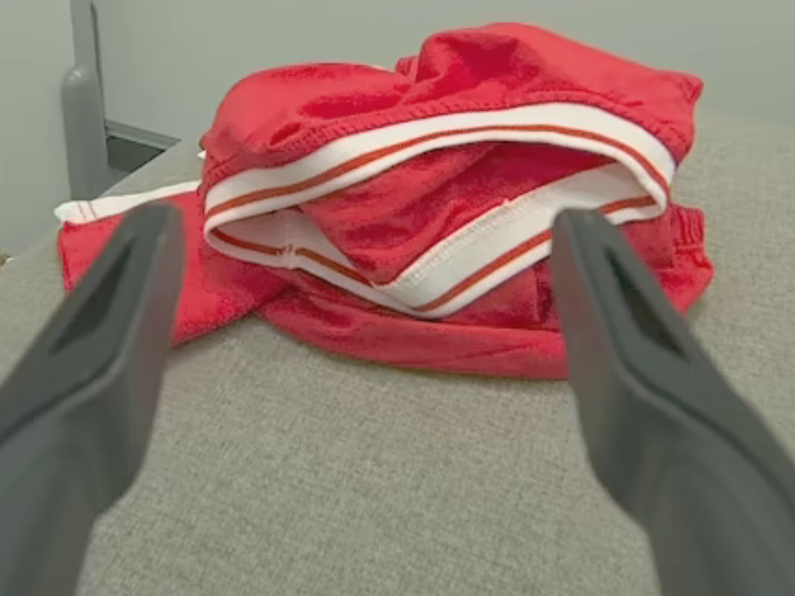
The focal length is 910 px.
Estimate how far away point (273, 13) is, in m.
1.012
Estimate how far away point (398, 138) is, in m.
0.304
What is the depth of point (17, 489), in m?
0.071
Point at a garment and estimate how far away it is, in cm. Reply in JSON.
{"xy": [443, 195], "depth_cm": 30.9}
